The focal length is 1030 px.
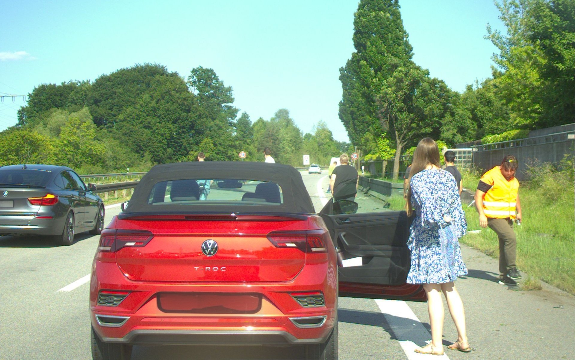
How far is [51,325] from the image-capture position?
9.59 meters

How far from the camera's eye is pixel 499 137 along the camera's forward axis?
135 ft

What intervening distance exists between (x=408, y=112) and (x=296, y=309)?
47.7m

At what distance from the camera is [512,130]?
4417 centimetres

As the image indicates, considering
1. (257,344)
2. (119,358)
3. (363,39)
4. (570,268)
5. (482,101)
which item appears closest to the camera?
(257,344)

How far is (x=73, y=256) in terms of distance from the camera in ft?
54.0

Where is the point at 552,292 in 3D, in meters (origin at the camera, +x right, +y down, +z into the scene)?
(3.23, 1.39, 12.42)

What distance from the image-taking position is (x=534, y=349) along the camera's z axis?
852 centimetres

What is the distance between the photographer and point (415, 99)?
54.9 metres

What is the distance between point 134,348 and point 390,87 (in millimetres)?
57321

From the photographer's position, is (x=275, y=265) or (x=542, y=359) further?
(x=542, y=359)

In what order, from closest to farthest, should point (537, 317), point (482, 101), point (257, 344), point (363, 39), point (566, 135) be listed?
point (257, 344) → point (537, 317) → point (566, 135) → point (482, 101) → point (363, 39)

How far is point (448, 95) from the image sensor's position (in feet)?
177

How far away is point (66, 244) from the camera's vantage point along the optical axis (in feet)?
62.0

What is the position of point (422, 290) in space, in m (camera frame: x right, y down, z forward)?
(1.10, 0.91, 8.28)

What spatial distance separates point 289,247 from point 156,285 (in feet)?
3.02

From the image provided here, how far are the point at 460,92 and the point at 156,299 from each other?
154ft

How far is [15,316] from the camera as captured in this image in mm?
10125

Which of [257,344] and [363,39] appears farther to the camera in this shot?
[363,39]

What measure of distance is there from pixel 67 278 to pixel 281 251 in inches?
288

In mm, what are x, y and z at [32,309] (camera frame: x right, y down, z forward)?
(-2663, 1385, 10801)

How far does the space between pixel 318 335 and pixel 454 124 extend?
4648 cm

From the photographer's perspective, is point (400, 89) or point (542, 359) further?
point (400, 89)
